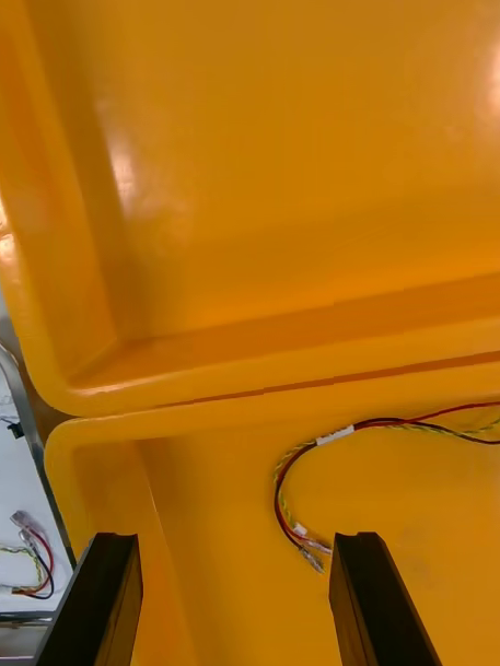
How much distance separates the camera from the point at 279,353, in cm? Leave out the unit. 19
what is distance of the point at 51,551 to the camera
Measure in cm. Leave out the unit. 31
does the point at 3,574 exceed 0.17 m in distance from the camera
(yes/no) yes
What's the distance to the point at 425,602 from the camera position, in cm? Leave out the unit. 29
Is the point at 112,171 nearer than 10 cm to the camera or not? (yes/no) no
